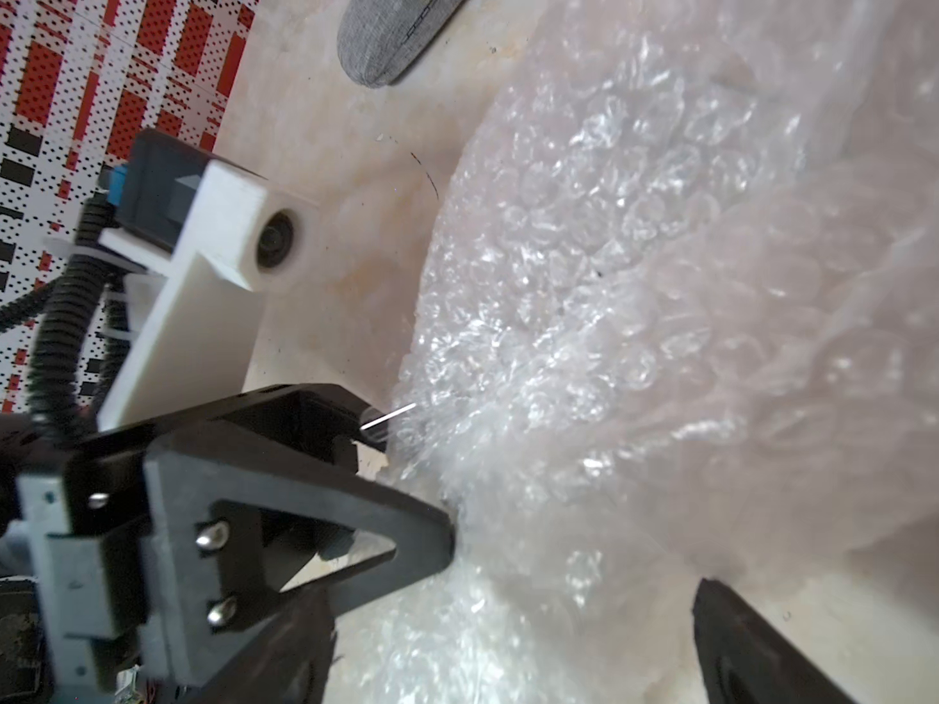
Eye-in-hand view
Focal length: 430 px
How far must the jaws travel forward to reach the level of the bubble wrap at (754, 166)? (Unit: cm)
3
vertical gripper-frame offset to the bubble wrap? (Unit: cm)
up 8
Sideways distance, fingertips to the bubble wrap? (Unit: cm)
right 5
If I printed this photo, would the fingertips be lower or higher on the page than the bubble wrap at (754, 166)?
lower
